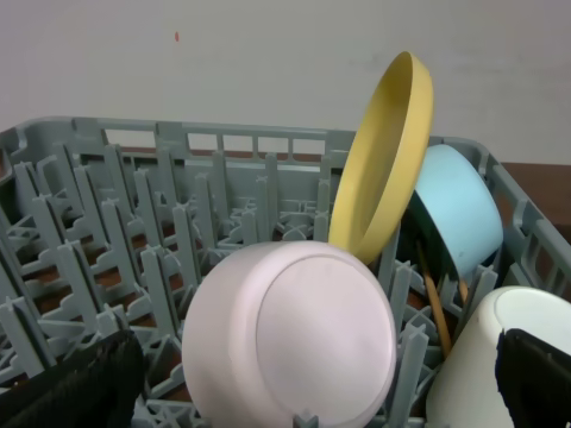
### Which of the two, the spot at pixel [512, 388] or the spot at pixel [176, 323], is further from the camera?
The spot at pixel [176, 323]

### I need the actual distance from the spot at pixel [318, 381] to the spot at pixel [512, 388], not the on-screen one. Roughly is fine.
0.11 metres

### How far into the scene is the spot at pixel [318, 381], counting from the camera? Roughly is fine.
0.18 metres

### Of the spot at pixel [276, 118] and the spot at pixel [67, 284], which sits deeper in the scene?
The spot at pixel [276, 118]

